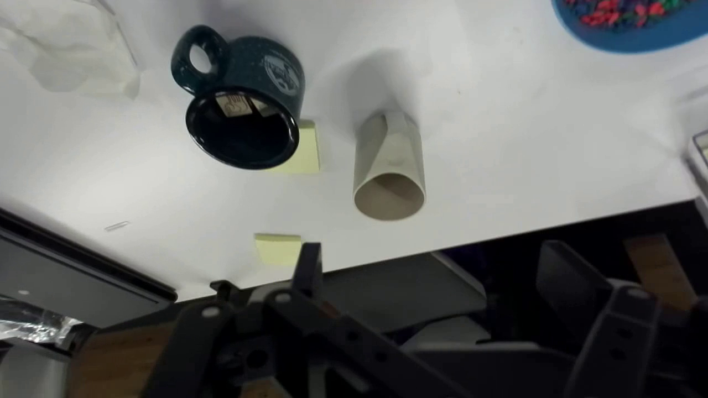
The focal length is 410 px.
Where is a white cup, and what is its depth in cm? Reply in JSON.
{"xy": [389, 161], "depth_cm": 40.6}
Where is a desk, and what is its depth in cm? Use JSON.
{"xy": [526, 137], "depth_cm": 49.5}
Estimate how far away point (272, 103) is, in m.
0.351
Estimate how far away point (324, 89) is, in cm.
44.6
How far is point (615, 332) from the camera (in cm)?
9.2
